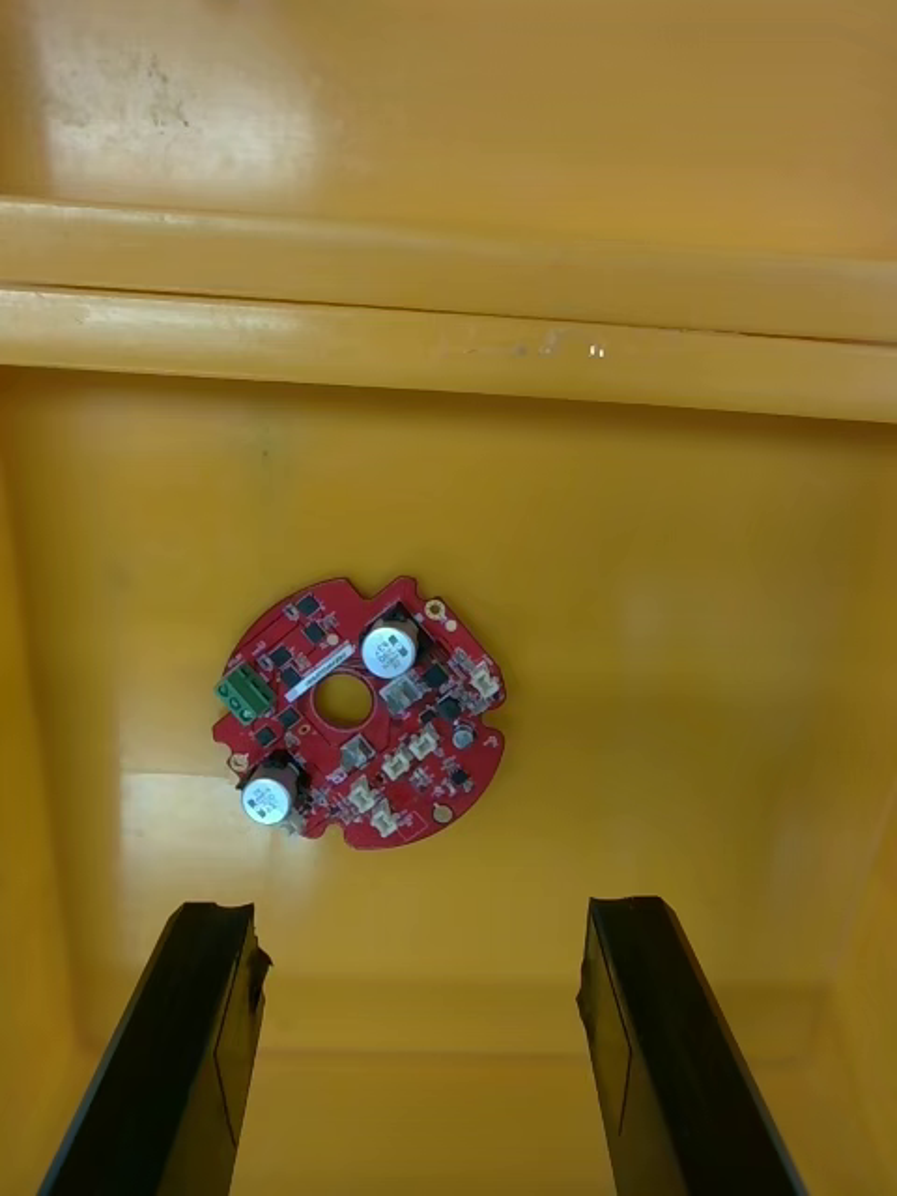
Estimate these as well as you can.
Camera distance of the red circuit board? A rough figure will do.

23 cm

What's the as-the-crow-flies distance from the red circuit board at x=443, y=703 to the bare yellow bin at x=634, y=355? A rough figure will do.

12 cm

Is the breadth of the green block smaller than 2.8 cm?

yes

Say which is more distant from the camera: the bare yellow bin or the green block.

the green block

